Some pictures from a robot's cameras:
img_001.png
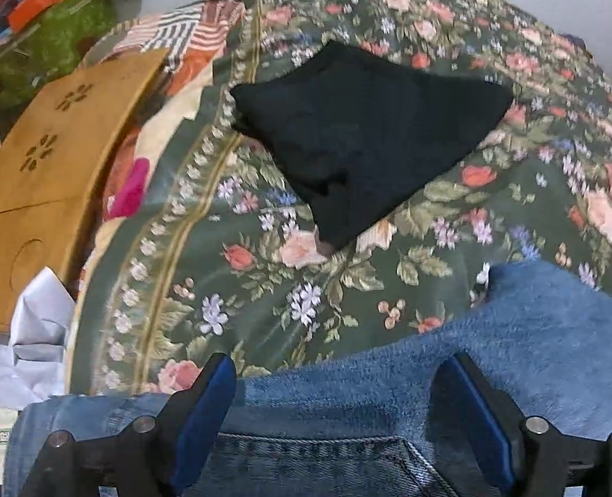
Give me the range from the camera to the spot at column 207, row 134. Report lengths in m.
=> 0.290
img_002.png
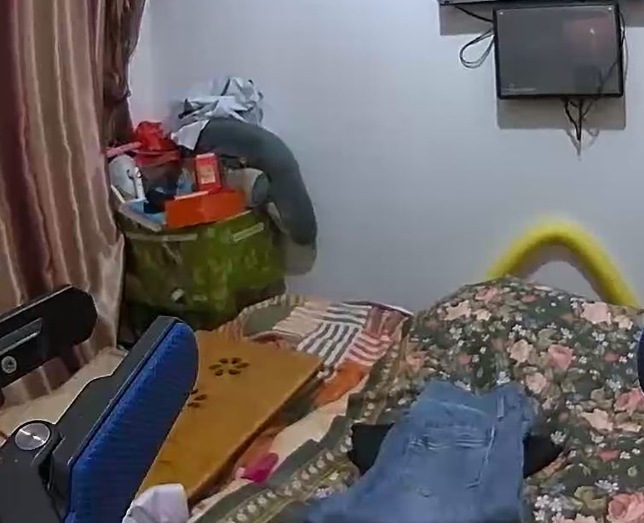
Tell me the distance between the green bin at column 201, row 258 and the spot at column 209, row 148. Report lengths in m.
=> 0.403
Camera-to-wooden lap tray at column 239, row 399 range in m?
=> 0.927
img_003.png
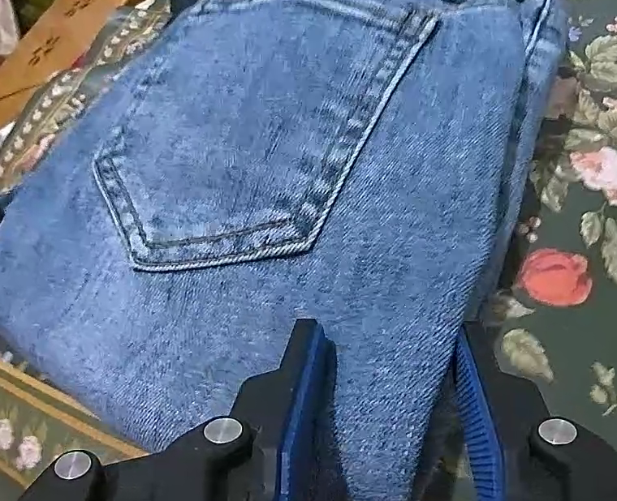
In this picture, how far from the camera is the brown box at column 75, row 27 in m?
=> 0.750
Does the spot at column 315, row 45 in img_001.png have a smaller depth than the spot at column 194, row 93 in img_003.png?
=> nope
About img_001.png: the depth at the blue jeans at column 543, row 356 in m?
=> 0.105
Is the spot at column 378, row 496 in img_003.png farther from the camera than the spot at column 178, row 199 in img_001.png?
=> nope
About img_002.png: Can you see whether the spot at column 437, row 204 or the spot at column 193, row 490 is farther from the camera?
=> spot at column 437, row 204
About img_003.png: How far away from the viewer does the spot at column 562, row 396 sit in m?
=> 0.133
